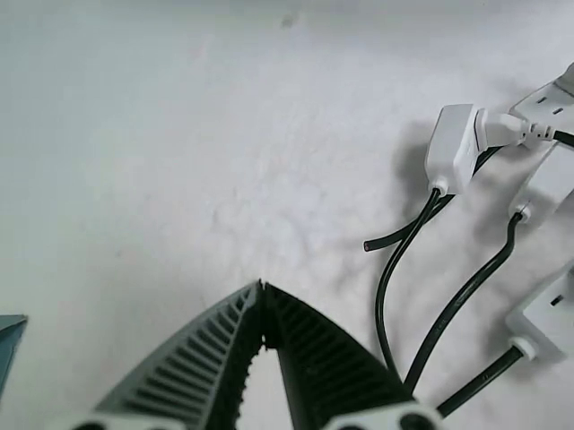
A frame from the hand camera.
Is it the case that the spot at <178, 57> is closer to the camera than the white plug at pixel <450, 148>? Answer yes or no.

no

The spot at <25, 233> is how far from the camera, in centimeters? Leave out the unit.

23.8

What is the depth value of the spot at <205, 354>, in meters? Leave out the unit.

0.093

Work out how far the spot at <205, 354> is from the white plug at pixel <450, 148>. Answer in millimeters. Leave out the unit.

163

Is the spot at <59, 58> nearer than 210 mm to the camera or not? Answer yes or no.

no

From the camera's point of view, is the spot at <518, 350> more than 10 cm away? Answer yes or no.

yes

